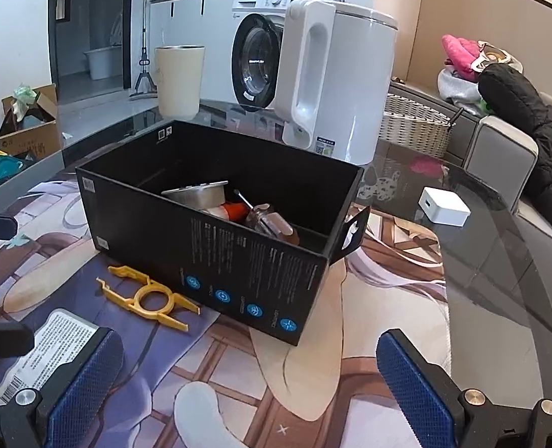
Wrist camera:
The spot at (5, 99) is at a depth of 104cm.
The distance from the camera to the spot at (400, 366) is 9cm.
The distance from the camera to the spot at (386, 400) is 15cm.
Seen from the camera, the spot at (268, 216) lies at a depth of 24cm.
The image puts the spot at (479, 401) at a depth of 6cm.
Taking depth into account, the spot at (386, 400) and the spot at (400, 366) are 9cm apart.
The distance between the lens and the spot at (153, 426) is 12cm.
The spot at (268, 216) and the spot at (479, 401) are 19cm apart.
